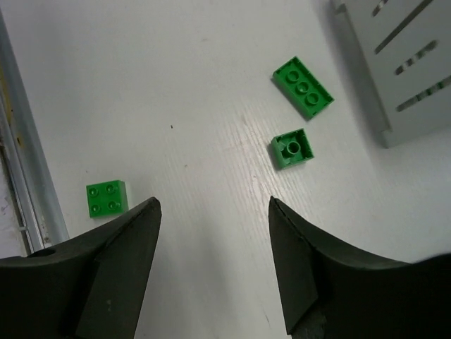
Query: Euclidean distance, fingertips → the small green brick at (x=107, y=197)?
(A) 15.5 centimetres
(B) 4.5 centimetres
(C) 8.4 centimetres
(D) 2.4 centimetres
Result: A
